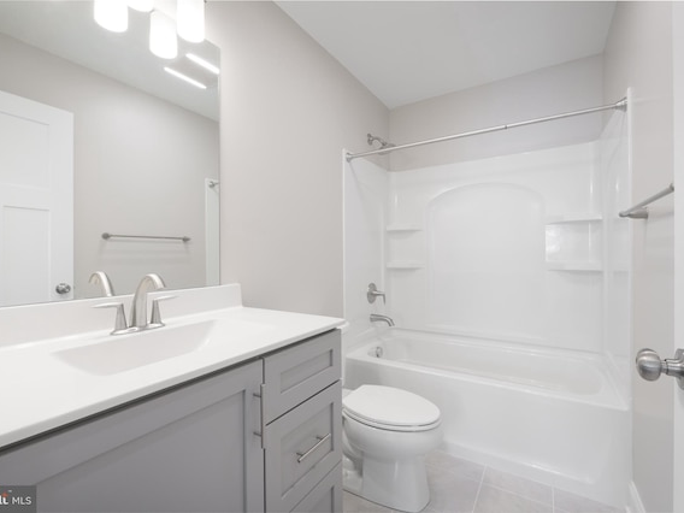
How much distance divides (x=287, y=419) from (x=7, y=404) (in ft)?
1.94

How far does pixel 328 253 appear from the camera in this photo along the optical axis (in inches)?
83.3

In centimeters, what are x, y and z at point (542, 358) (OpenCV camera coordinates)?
(139, 70, 225)

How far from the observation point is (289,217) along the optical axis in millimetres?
1810

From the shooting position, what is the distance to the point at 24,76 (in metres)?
0.91

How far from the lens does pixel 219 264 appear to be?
4.67ft

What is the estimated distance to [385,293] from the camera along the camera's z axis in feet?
9.28

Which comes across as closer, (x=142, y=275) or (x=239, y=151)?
(x=142, y=275)

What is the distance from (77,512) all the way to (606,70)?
3053 mm

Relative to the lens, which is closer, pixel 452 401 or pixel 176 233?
pixel 176 233

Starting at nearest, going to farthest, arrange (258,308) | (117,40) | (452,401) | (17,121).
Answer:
(17,121) < (117,40) < (258,308) < (452,401)

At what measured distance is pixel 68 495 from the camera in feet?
1.68

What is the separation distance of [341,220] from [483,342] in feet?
4.73

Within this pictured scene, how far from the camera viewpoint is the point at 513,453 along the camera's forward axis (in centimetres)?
174

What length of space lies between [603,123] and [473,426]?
2.08 metres

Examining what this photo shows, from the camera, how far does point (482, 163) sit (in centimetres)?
253

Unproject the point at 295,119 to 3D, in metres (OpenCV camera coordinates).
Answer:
(-0.27, -0.79, 1.87)

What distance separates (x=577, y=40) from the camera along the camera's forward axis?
203 centimetres

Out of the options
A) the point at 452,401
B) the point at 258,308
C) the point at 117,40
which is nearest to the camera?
the point at 117,40

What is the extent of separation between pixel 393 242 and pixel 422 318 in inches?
27.8

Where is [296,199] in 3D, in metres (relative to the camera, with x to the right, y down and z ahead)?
(-0.26, -0.33, 1.87)

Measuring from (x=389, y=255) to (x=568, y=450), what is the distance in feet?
5.76
